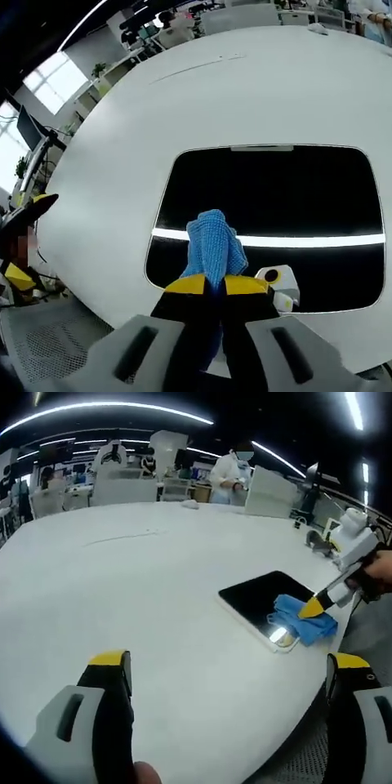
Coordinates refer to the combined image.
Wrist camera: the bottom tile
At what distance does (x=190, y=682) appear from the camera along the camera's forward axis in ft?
0.596

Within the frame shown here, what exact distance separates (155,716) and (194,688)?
59mm

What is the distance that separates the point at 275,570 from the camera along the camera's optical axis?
1.470 feet

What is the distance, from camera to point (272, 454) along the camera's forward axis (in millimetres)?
3777

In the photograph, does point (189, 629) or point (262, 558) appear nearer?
point (189, 629)

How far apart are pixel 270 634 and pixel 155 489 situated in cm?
122.9

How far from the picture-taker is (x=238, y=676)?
0.192 meters

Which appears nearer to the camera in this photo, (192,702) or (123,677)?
(123,677)

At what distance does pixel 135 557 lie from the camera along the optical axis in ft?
1.361

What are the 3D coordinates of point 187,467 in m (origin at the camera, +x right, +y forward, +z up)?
(-0.332, 3.388, 2.822)

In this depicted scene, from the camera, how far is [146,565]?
38.8cm

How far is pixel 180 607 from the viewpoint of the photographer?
0.289 meters

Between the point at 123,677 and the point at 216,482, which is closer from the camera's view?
the point at 123,677

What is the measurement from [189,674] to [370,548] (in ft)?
1.008

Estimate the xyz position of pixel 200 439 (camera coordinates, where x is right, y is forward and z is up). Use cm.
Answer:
(-13.6, 422.4, 496.6)

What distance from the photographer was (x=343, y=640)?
0.252 metres

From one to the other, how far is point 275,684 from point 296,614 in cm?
13.2
